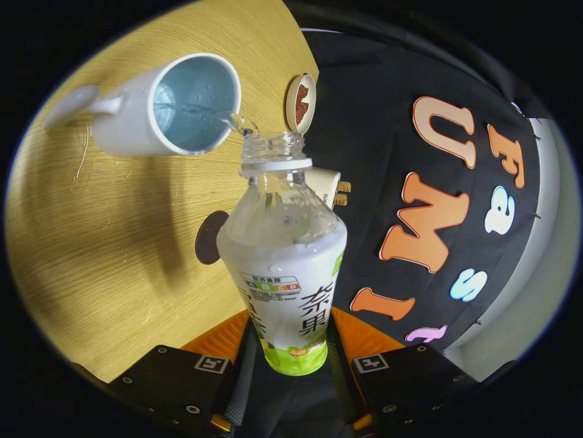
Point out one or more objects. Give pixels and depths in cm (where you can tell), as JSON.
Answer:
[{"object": "small round dish", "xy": [300, 104], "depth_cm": 49.6}, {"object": "dark round coaster", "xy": [209, 238], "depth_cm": 35.7}, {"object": "wooden table", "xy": [100, 261]}, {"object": "cup", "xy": [154, 112]}, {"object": "bottle", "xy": [283, 267], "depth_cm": 7.3}, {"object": "white plug", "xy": [327, 187]}]

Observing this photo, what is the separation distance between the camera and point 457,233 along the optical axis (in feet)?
1.857

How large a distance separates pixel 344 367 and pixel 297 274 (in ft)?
0.208

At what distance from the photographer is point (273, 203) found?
85 mm

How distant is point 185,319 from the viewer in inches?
12.16

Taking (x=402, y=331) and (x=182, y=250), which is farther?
(x=402, y=331)

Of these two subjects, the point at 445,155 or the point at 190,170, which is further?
the point at 445,155

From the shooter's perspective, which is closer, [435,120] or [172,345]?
[172,345]

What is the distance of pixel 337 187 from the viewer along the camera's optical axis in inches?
22.57

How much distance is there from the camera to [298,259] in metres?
0.073

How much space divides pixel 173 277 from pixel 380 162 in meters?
0.690

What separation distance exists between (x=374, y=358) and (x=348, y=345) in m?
0.023

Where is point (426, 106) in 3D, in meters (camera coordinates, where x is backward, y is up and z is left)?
(-0.518, 0.513, -0.521)

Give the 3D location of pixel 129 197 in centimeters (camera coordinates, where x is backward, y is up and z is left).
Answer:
(-17.7, 3.2, 19.2)

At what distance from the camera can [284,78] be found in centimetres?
39.3

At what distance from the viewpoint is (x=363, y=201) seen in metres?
0.649

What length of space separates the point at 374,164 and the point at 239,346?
27.06 inches

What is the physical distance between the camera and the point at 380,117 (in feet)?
1.924
